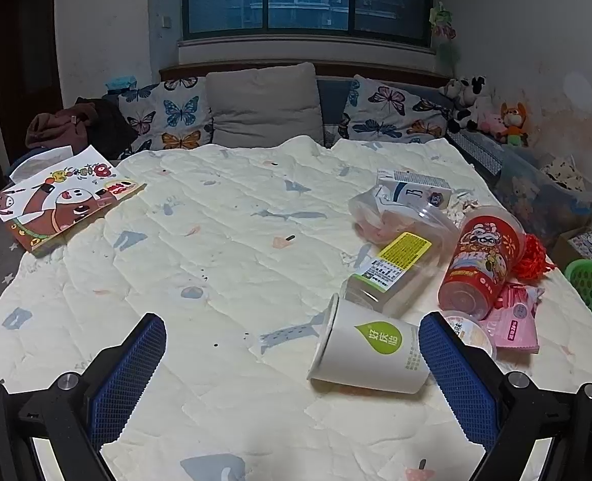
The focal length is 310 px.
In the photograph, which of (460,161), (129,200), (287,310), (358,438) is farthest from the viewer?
(460,161)

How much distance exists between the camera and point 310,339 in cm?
27.3

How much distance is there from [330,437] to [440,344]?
0.15 m

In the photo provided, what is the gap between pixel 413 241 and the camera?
0.31 m

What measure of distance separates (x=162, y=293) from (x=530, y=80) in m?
1.74

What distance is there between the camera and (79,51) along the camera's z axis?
4.693 feet

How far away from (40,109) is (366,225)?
99.87 inches

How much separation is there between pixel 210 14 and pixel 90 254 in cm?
248.2

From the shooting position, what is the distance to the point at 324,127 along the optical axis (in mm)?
1682

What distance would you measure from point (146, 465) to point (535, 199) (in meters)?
1.28

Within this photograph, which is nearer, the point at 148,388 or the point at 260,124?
the point at 148,388

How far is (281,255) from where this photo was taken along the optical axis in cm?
37.2

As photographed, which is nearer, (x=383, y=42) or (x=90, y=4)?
(x=90, y=4)

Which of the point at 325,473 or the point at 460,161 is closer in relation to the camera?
the point at 325,473

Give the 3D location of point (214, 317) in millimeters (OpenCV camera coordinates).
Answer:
(-79, 76, 291)

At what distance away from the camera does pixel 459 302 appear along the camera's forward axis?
0.27 metres

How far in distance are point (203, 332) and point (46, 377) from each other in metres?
0.17

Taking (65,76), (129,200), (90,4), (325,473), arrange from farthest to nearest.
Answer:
1. (65,76)
2. (90,4)
3. (129,200)
4. (325,473)

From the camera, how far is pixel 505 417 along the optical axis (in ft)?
0.18

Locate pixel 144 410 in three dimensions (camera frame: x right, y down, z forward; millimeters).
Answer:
(-120, 137, 203)

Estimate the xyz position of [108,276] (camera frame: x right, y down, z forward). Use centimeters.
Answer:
(-22.6, 4.6, 33.0)

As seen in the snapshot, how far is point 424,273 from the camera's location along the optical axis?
31.4 centimetres

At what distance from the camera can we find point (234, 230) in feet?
1.37
